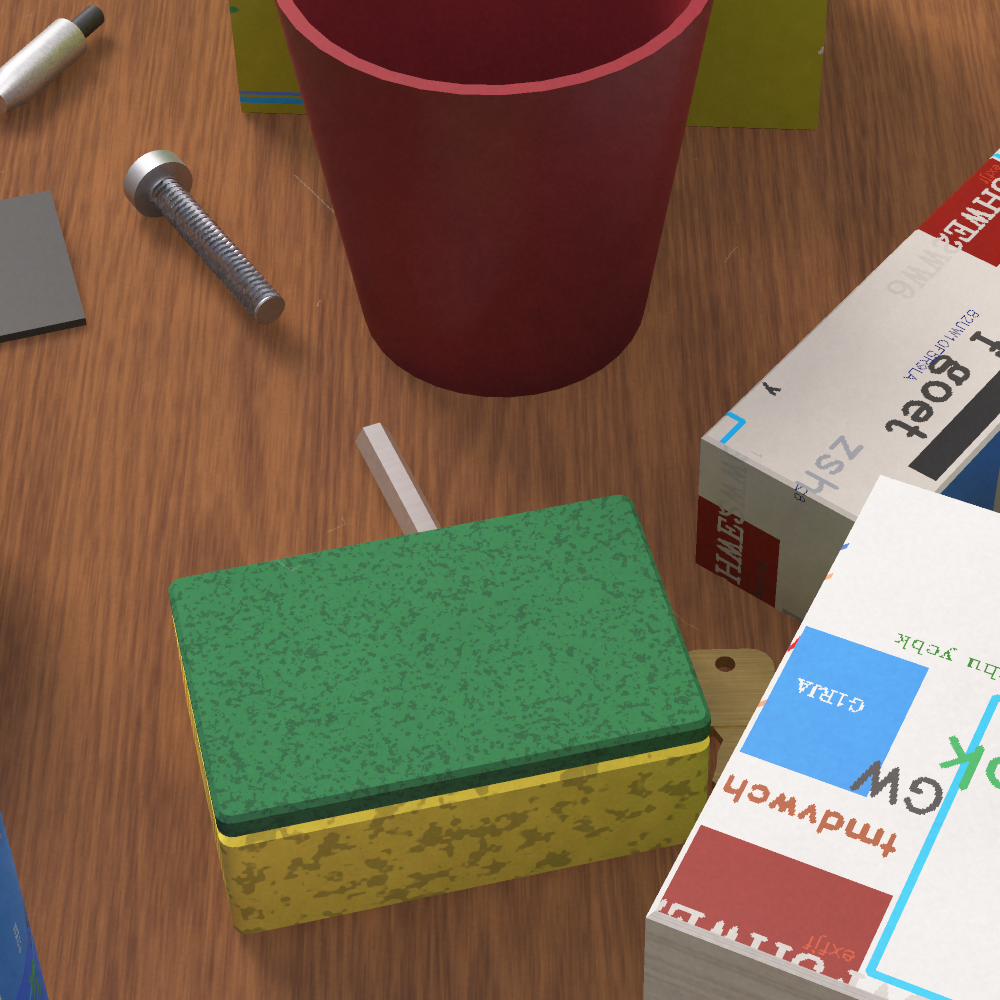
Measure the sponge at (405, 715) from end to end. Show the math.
Actual size ≈ 9.1 cm
Edge pixels: (198, 759), (689, 657)
Apparent size = √((689 - 198)² + (759 - 657)²) = 501 px
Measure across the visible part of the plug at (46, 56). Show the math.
Actual size ≈ 1.0 cm
Edge pixels: (32, 40), (61, 73)
Apparent size = √((61 - 32)² + (73 - 40)²) = 44 px
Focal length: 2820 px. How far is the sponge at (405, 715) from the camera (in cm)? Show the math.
Distance from the camera = focal length × actual size / apparent size = 2820 × 9.1 / 501 = 51.2 cm
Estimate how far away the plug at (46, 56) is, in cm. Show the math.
Distance from the camera = focal length × actual size / apparent size = 2820 × 1.0 / 44 = 64.1 cm
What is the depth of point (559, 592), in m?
0.53
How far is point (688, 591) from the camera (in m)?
0.57
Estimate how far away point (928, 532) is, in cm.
34.0
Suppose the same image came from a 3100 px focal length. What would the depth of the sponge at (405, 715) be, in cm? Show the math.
Distance from the camera = focal length × actual size / apparent size = 3100 × 9.1 / 501 = 56.3 cm
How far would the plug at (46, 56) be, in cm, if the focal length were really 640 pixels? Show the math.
Distance from the camera = focal length × actual size / apparent size = 640 × 1.0 / 44 = 14.5 cm
